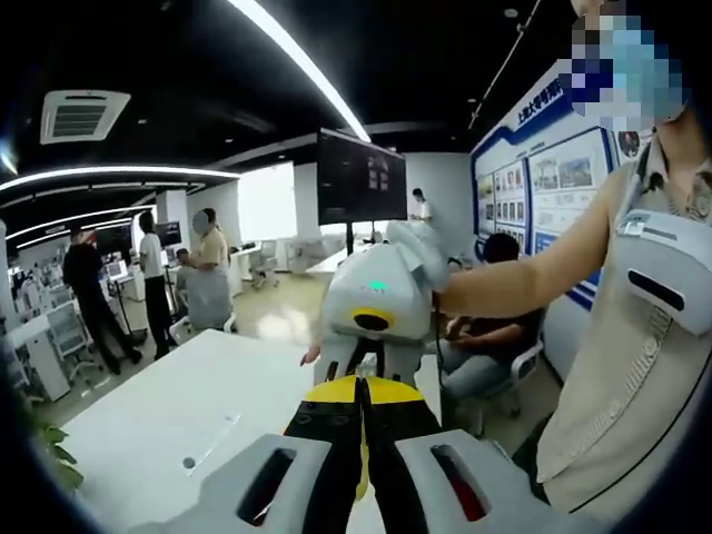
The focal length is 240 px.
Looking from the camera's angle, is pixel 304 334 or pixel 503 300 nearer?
pixel 503 300

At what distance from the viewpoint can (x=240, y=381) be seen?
2.351 feet

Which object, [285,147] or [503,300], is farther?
[285,147]

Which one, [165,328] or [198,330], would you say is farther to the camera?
[165,328]

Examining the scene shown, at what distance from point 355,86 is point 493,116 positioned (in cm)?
194.1

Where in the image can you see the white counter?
(167,417)

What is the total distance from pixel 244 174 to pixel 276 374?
5804 millimetres

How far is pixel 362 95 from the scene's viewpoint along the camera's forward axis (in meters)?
2.530

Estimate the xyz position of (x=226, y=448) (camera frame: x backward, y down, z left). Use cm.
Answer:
(-40.9, 48.8, 35.8)

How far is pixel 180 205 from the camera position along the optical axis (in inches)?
199.11

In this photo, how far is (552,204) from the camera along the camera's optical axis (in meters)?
1.490

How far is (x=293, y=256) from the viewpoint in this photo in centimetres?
507.9

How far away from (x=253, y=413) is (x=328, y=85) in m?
2.429

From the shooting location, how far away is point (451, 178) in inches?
171.84

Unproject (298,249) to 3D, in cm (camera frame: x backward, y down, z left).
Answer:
(-504.7, -37.2, 135.0)

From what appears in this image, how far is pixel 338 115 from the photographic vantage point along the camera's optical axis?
3.203 meters

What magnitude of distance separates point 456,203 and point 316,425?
4970 millimetres

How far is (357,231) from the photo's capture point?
4.881m
